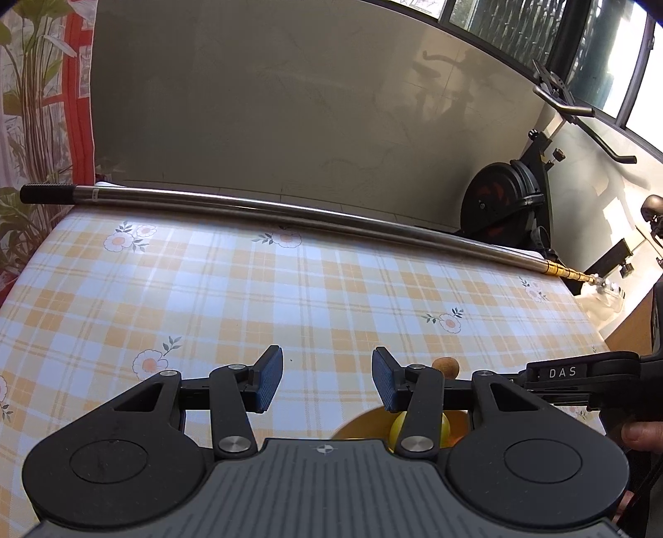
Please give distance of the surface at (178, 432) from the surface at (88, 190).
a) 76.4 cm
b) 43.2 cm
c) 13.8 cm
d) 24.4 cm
b)
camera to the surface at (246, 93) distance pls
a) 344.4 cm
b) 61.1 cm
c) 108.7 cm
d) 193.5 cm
c)
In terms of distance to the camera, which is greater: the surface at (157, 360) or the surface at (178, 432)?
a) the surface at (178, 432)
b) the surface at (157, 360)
b)
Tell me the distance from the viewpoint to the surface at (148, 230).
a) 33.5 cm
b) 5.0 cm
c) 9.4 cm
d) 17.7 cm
a)
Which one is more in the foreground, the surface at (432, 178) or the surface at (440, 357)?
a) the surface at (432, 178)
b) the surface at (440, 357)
b)
